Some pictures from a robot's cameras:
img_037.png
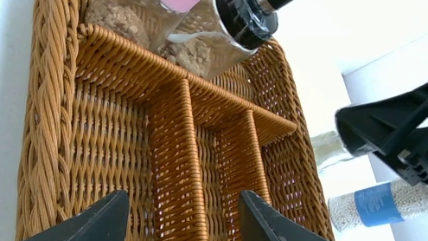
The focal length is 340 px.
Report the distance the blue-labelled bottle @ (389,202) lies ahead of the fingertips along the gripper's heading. Still 162 mm.
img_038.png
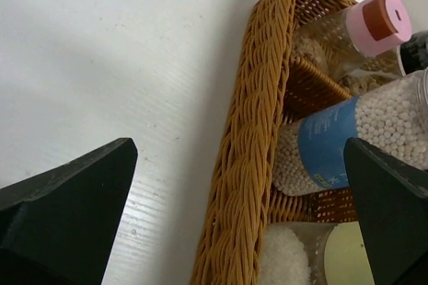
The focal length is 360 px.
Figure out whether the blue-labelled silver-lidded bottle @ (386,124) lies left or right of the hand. Right, that's it.
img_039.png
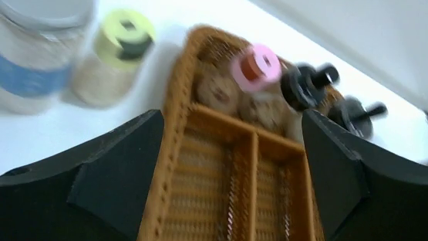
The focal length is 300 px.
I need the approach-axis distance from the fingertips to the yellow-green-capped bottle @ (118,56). That'd be 97 mm.
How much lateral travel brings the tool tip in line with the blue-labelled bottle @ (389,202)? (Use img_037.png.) It comes to 273 mm to the right.
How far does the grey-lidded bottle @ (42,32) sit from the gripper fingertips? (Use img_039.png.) I estimate 133 mm.
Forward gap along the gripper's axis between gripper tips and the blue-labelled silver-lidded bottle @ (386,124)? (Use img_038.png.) 43 mm from the fingertips.
